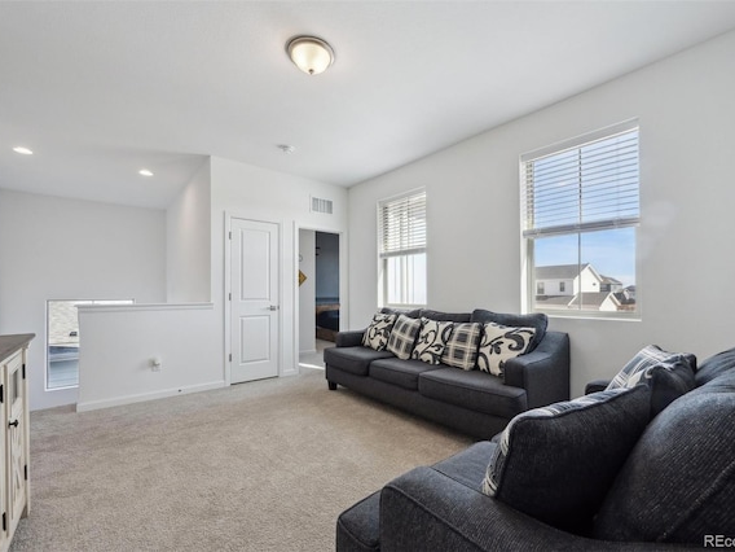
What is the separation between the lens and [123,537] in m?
1.61

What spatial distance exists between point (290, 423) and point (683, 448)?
278cm

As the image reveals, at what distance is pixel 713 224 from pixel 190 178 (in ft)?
18.2

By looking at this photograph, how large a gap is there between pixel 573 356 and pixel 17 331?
7625mm

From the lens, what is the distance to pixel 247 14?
198 centimetres

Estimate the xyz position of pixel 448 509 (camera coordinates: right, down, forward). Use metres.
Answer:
(0.19, 0.54, 0.78)

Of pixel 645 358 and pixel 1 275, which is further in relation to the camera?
pixel 1 275

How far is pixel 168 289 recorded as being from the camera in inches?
250

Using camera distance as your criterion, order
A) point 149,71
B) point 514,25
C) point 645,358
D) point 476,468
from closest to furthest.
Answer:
point 476,468 < point 645,358 < point 514,25 < point 149,71

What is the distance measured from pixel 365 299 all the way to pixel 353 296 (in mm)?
289

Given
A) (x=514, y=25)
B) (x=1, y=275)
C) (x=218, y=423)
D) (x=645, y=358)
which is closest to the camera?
(x=645, y=358)

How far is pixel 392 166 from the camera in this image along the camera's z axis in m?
4.47

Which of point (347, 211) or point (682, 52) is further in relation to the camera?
point (347, 211)

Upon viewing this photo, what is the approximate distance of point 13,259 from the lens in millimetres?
5366

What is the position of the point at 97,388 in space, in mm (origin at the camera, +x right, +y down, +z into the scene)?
(-2676, 1111, 3462)

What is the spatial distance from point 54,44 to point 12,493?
254 cm

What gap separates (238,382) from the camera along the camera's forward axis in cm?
423

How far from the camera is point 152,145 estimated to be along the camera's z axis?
3.79 metres

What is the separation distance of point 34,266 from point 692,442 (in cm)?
767

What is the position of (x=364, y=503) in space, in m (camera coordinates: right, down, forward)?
(-0.01, 0.73, 1.10)

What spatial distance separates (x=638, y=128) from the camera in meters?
2.47

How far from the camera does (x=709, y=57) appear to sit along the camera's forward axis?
2.15 metres

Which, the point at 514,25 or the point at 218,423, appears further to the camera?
the point at 218,423
